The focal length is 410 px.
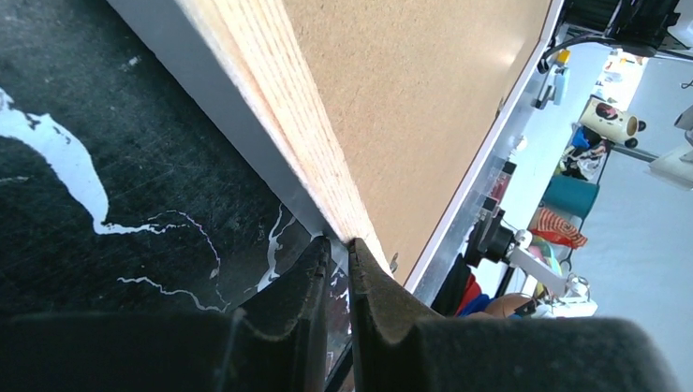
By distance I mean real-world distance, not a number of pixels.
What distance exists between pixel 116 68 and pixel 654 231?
3.319 m

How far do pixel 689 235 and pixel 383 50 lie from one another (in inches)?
132.01

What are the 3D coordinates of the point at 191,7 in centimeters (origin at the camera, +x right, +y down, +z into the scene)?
(-2.5, -3.1, 6.5)

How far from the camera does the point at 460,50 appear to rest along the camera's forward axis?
21.5cm

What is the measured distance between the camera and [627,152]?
275.8 centimetres

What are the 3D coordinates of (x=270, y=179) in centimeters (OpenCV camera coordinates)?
(-2.2, -0.5, 11.7)

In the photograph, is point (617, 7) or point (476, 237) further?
point (476, 237)

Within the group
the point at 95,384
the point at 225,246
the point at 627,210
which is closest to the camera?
the point at 95,384

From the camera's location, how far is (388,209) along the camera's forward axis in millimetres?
217

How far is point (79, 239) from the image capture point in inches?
2.85

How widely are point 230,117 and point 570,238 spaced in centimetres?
289.8

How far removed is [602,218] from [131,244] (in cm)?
314.6

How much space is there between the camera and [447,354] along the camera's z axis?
0.032 meters

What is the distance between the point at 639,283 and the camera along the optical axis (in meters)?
2.602

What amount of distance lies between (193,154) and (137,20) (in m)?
0.031

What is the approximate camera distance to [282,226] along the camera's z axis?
0.137 metres

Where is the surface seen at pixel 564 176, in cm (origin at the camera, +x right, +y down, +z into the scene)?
(145.2, -13.1, 269.6)

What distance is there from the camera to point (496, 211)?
3.659 ft

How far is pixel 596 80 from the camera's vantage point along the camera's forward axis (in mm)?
2644

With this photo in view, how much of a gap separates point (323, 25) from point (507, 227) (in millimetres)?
1213

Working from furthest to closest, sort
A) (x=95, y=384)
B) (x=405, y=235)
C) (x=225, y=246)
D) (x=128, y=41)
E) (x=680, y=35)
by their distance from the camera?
1. (x=680, y=35)
2. (x=405, y=235)
3. (x=225, y=246)
4. (x=128, y=41)
5. (x=95, y=384)

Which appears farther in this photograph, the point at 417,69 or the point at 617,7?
the point at 617,7

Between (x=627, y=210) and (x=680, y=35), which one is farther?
(x=627, y=210)
